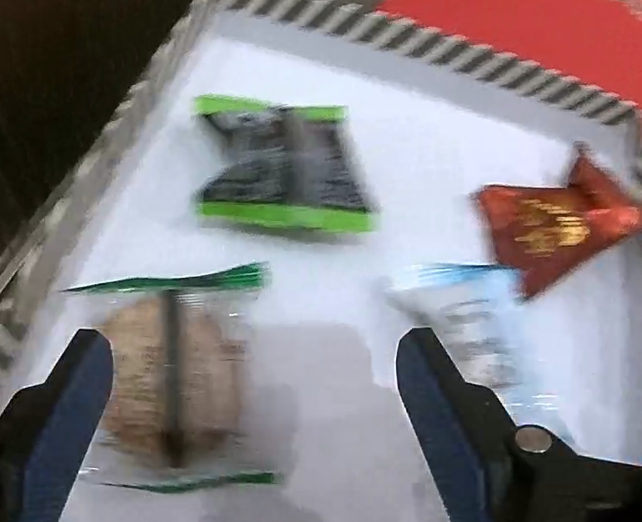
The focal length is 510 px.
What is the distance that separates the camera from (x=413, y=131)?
0.756 feet

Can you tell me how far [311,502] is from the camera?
0.496ft

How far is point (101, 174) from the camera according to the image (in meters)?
0.16

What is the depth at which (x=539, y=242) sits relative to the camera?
0.19 metres

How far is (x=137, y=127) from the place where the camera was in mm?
180

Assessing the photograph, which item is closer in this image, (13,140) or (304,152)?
(304,152)

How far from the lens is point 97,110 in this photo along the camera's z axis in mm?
415

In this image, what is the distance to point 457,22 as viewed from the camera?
0.951ft

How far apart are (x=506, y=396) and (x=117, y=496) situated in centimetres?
12.4

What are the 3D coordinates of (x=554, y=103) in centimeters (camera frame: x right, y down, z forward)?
(11.8, -7.4, 22.9)

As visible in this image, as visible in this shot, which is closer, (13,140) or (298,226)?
(298,226)

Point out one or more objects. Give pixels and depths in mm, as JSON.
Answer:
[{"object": "green-and-black packet", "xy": [284, 172], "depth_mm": 172}, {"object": "round biscuit packet", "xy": [168, 379], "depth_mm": 140}, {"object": "pale blue packet", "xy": [470, 323], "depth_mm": 164}, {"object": "red packet", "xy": [552, 223], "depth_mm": 188}]

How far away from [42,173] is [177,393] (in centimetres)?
32.2

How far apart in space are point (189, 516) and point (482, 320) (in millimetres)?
111

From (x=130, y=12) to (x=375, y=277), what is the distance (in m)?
0.35

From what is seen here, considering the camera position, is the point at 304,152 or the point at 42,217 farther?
the point at 42,217

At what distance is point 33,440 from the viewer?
72mm

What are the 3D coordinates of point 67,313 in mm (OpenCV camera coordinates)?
(-81, 18, 152)
